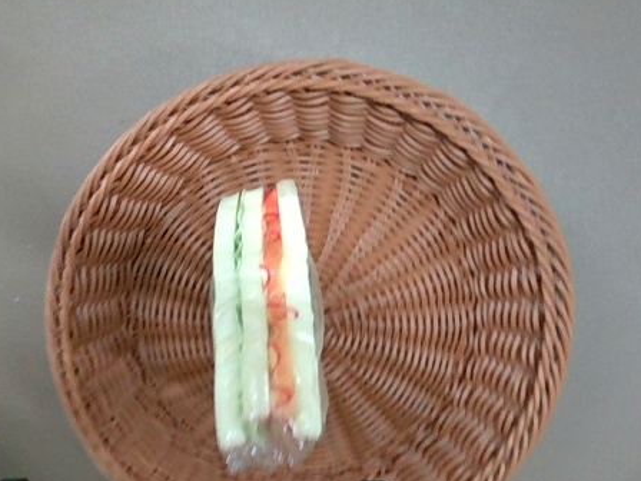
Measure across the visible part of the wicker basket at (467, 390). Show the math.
Physical span ≈ 28.9 cm
Edge pixels: (61, 392), (559, 229)
Apparent span = √((559 − 61)² + (392 − 229)²) = 524 px
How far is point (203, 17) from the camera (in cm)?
32.6
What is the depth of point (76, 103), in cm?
34.4
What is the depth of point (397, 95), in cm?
27.5
